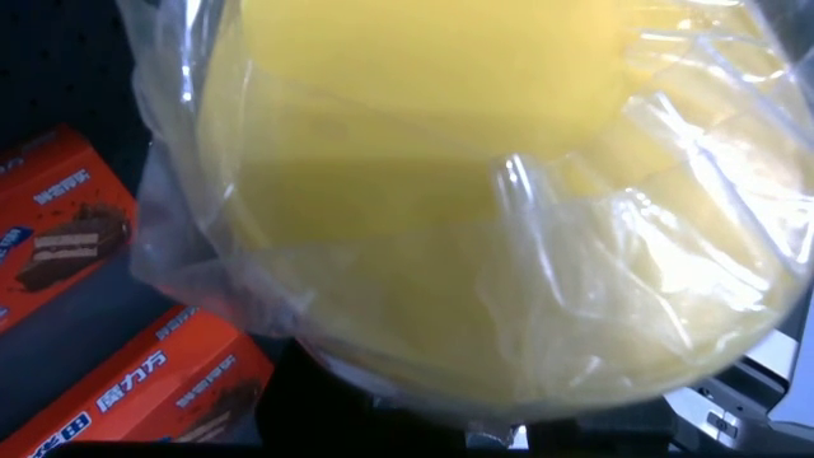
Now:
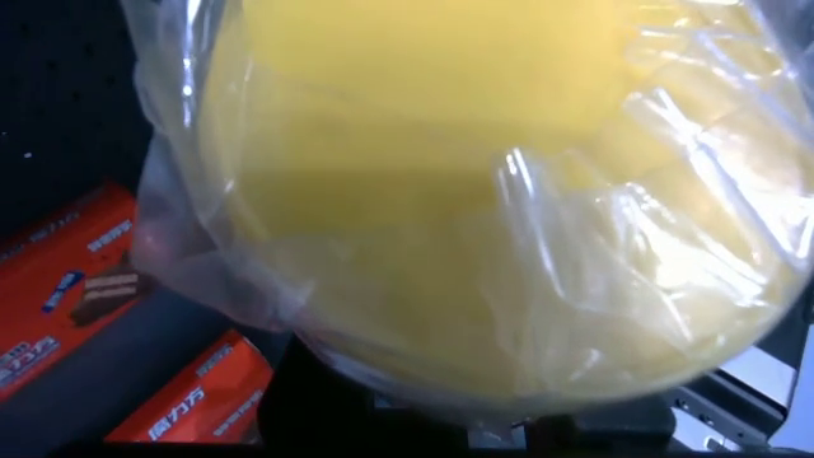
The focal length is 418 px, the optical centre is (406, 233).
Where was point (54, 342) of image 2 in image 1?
[2, 309]
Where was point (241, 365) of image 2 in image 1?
[208, 328]
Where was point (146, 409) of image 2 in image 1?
[95, 376]
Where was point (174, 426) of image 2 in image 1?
[129, 395]
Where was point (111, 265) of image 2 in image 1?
[65, 221]
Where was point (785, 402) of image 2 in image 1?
[787, 375]
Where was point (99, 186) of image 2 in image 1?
[49, 131]
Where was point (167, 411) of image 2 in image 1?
[120, 378]
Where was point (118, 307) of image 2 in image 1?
[77, 271]
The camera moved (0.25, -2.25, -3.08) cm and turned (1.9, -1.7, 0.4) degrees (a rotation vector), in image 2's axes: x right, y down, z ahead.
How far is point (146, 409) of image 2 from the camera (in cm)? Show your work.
Same point in image 1: (95, 376)
Lens distortion: small
Without the rotation = (95, 376) rotated by (-1.9, 1.7, -0.4) degrees = (111, 391)
Disparity in x = 111 - 146 = -35 px
Pixels from centre = 111 - 406 = -295 px
Depth = (focal length * move right - pixels from centre * move ahead) / disparity = (418 * 0.25 - (-295) * (-3.08)) / (-35) = (104.5 - 908.6) / (-35) = -804.1 / (-35) = 23.0 cm
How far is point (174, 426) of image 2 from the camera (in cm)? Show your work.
Same point in image 1: (129, 395)
Lens distortion: small
Without the rotation = (129, 395) rotated by (-1.9, 1.7, -0.4) degrees = (144, 410)
Disparity in x = 144 - 174 = -30 px
Pixels from centre = 144 - 406 = -262 px
Depth = (focal length * move right - pixels from centre * move ahead) / disparity = (418 * 0.25 - (-262) * (-3.08)) / (-30) = (104.5 - 806.96) / (-30) = -702.46 / (-30) = 23.4 cm
